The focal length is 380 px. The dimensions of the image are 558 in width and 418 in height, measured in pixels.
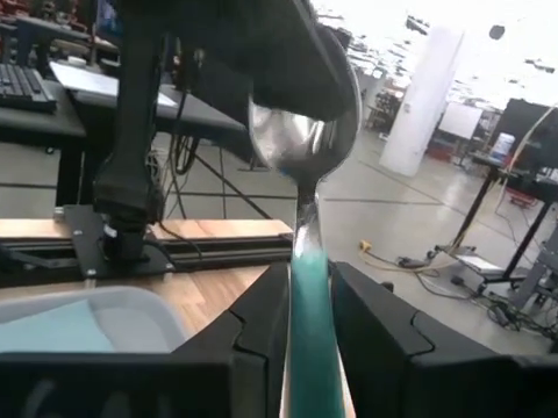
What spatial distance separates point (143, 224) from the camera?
530 millimetres

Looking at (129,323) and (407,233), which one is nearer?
(129,323)

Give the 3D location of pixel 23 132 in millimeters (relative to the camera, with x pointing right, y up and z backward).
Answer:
(-599, 179, -874)

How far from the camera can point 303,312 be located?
100mm

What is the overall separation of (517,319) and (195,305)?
301.4 cm

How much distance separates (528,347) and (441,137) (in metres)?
3.377

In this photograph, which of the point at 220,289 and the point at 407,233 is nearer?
the point at 220,289

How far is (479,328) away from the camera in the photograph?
2593 mm

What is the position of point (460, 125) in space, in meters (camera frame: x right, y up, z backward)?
(2.342, 1.072, -4.921)

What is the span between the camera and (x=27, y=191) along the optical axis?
2.519 m

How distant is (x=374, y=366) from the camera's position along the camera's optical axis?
0.240 feet

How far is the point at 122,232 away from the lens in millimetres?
521

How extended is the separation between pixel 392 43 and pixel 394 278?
346.1 cm

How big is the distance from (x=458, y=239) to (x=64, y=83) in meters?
3.424

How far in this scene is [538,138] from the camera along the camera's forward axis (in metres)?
2.943

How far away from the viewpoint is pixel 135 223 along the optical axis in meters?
0.524
